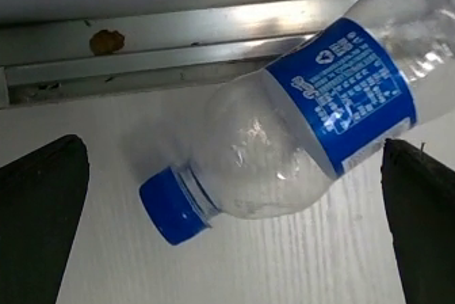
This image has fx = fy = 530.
### In a straight line, how far is the bottle from the fingertips in inches?
around 2.3 inches

